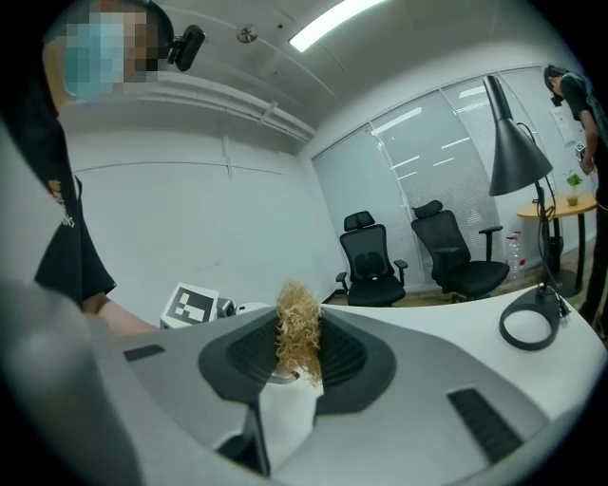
The z-distance from the camera to the spot at x=309, y=269 is 1.98 metres.
From the lens, the spot at x=197, y=131 is about 1.29 metres away.
The difference in camera distance, the spot at x=325, y=231 minus the spot at x=233, y=144, is 0.70 metres.
The distance separating the spot at x=325, y=231 and the spot at x=224, y=278 is roughly 1.62 metres.
Of the spot at x=351, y=308 and the spot at x=224, y=278, the more distant from the viewpoint is the spot at x=224, y=278.
The segment joining the spot at x=233, y=144 and the spot at x=309, y=269 has a length of 2.01 metres.
The spot at x=287, y=130 sits 1.86 metres from the camera.
The distance separating the spot at x=197, y=131 and the spot at x=351, y=308 is roughly 2.34 metres.
